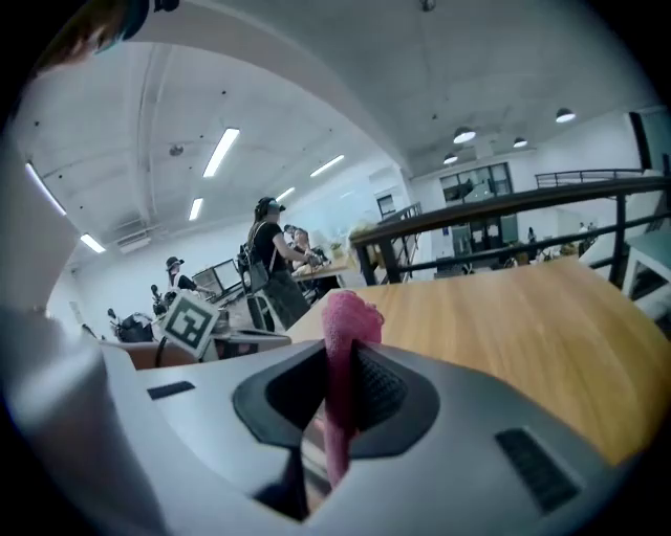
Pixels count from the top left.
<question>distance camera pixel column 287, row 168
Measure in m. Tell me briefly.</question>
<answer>Approximately 4.65 m.</answer>
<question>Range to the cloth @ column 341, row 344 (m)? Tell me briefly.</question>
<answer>Approximately 0.10 m.</answer>
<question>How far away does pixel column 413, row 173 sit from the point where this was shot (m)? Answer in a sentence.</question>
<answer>The depth is 5.04 m.</answer>
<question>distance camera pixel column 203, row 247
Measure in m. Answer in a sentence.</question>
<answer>It's 4.54 m away.</answer>
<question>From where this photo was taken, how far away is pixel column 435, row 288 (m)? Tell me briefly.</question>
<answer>Somewhere near 0.54 m.</answer>
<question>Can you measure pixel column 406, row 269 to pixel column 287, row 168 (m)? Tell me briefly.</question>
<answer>Looks like 5.43 m.</answer>
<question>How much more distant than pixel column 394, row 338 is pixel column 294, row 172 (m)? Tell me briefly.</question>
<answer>About 4.68 m further away.</answer>
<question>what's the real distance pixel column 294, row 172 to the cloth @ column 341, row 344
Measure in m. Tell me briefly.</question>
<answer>~6.20 m</answer>
